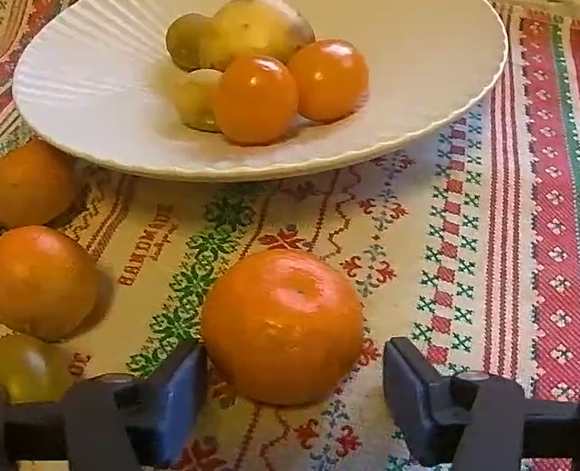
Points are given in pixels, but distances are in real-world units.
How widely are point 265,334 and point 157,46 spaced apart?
0.196 metres

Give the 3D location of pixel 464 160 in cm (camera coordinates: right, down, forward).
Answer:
(7.2, -3.1, 24.0)

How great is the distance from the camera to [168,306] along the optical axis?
0.196 meters

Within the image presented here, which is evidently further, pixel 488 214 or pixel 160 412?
pixel 488 214

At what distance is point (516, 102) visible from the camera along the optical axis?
0.270 meters

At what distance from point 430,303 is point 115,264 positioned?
0.364 ft

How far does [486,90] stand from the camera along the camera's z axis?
0.198 m

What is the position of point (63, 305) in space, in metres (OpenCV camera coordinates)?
(-0.069, 0.022, 0.173)

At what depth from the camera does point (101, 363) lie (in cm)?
18.1

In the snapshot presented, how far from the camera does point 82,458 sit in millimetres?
72

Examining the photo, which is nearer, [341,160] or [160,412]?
[160,412]

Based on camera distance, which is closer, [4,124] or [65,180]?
[65,180]

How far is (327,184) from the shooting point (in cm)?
23.0

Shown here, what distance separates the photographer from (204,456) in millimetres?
157

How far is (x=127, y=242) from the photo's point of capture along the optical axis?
0.218 m

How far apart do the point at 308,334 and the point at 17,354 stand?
0.272ft

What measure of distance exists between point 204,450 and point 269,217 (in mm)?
93
